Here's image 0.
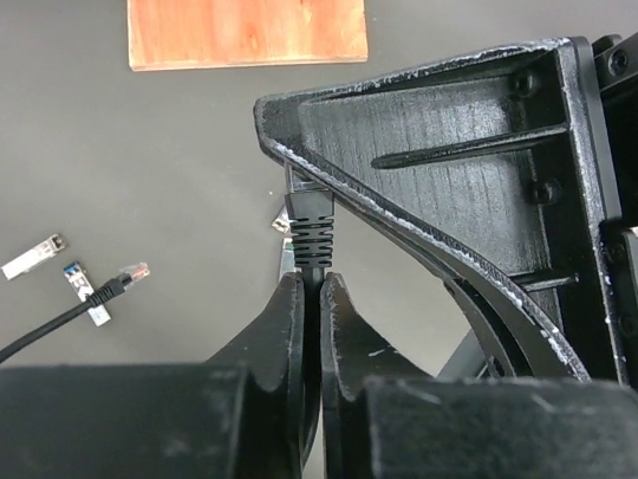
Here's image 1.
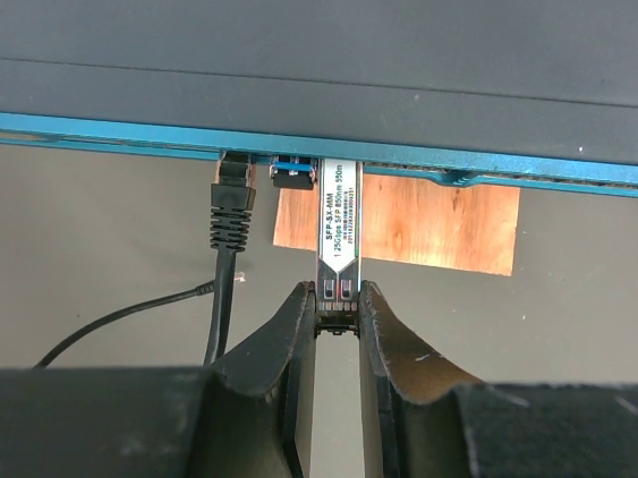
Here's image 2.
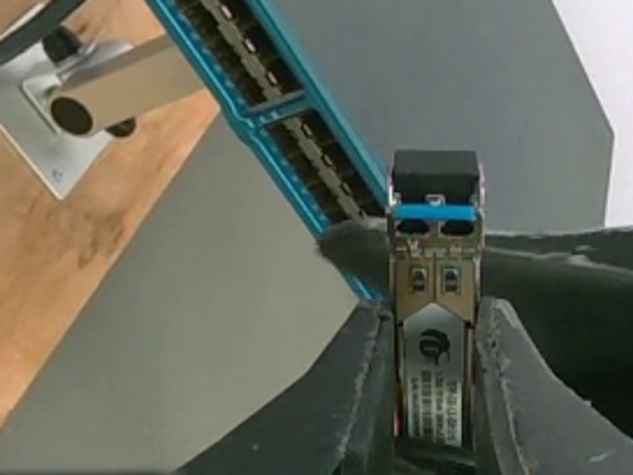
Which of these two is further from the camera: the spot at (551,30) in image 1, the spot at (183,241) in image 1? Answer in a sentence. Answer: From the camera's viewpoint, the farther of the spot at (551,30) in image 1 and the spot at (183,241) in image 1 is the spot at (183,241) in image 1.
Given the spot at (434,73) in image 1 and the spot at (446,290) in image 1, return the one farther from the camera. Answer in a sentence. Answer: Looking at the spot at (434,73) in image 1 and the spot at (446,290) in image 1, the one further back is the spot at (446,290) in image 1.
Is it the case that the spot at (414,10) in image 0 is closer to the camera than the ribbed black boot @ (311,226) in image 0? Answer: nope
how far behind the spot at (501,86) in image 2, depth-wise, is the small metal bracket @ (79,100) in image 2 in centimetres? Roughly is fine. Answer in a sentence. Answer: The difference in camera distance, the small metal bracket @ (79,100) in image 2 minus the spot at (501,86) in image 2, is 9 cm.
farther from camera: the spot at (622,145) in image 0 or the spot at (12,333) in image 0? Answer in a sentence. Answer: Of the spot at (622,145) in image 0 and the spot at (12,333) in image 0, the camera is farther from the spot at (12,333) in image 0.
